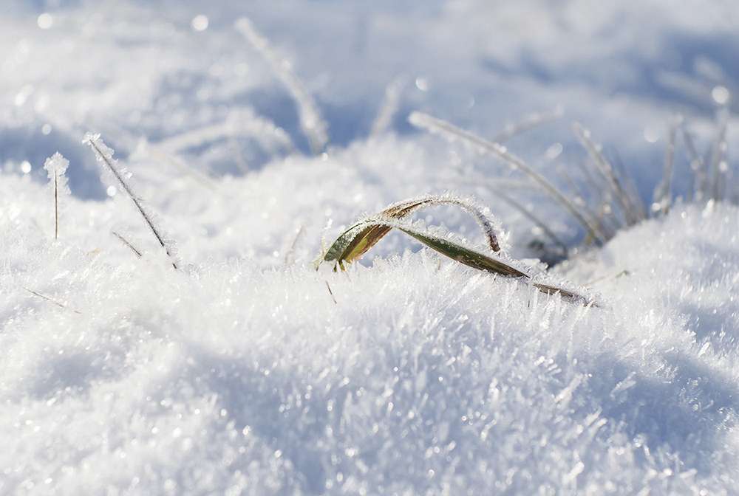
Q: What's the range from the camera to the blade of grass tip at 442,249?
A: ~8 inches
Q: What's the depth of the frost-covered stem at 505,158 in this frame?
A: ~11 inches
